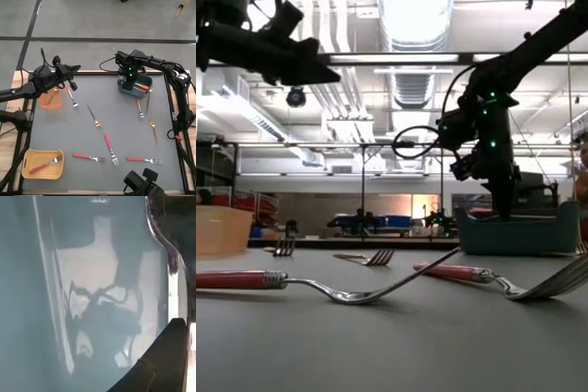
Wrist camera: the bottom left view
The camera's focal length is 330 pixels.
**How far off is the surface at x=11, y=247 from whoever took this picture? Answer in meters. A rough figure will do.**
0.17 meters

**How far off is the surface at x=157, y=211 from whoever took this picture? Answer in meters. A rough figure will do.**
0.10 meters

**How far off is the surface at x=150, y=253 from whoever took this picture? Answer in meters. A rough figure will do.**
0.16 meters

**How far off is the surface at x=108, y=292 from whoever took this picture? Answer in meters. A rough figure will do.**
0.18 meters

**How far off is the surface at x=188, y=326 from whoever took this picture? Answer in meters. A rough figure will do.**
0.10 meters

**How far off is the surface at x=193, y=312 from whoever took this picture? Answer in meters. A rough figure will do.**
0.11 meters

